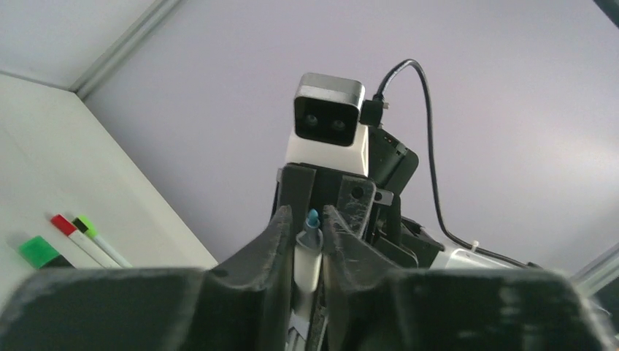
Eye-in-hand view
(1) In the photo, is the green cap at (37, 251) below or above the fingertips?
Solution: below
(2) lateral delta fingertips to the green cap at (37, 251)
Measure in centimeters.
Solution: left: 30.3 cm
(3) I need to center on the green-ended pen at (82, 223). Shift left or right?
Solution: left
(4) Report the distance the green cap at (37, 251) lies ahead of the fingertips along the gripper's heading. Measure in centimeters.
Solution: 7.5 cm
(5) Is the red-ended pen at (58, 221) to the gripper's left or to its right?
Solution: left
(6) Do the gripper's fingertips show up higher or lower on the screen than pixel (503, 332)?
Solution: higher
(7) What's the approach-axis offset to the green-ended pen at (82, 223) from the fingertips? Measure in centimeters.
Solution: 14.1 cm
